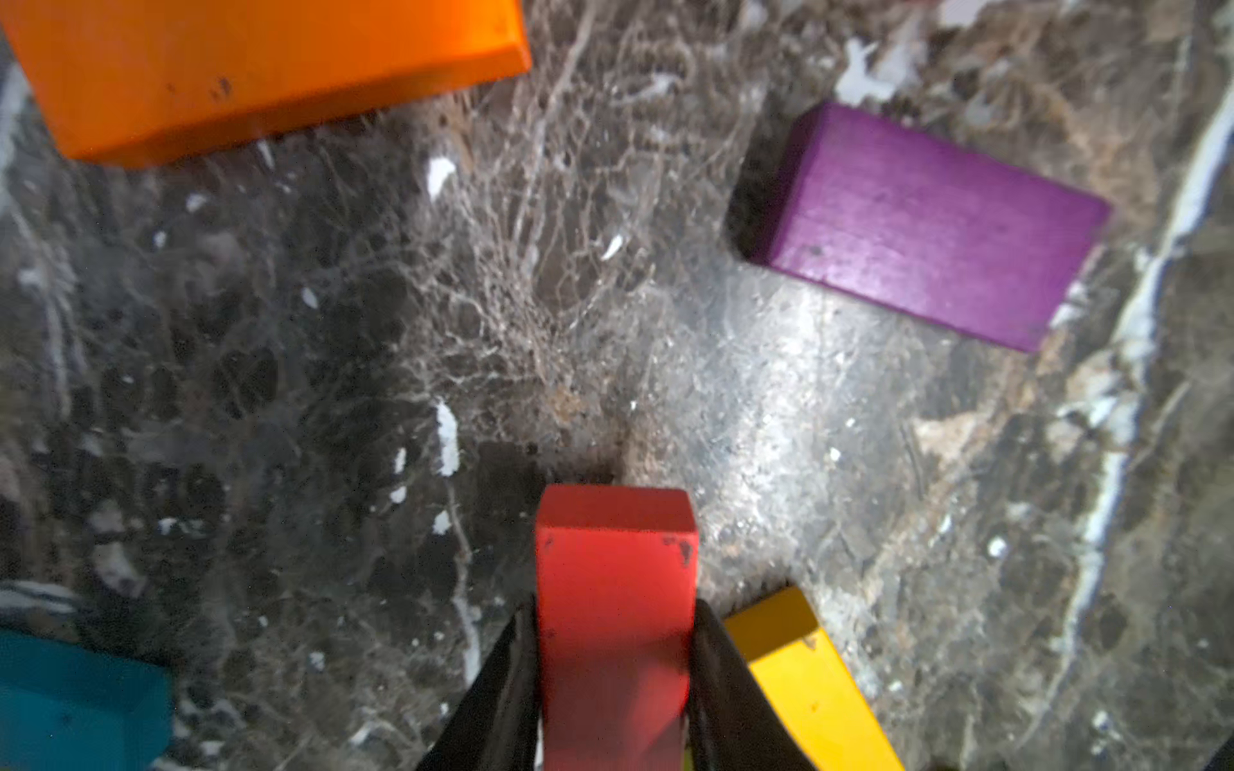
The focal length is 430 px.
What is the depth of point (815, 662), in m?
0.107
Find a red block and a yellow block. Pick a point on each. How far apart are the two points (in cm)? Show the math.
Red block: at (614, 536), depth ~ 8.1 cm
Yellow block: at (799, 670), depth ~ 10.7 cm
Gap in the image plane ~ 6.2 cm
Depth gap = 10.7 - 8.1 = 2.6 cm
Total distance = sqrt(gap in the image plane**2 + depth gap**2) = sqrt(6.2**2 + 2.6**2) = 6.7 cm
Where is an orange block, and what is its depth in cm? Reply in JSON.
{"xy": [160, 81], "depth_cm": 7.7}
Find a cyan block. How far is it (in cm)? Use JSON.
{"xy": [105, 724], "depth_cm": 11.5}
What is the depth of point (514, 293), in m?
0.100
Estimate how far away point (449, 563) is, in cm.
11.8
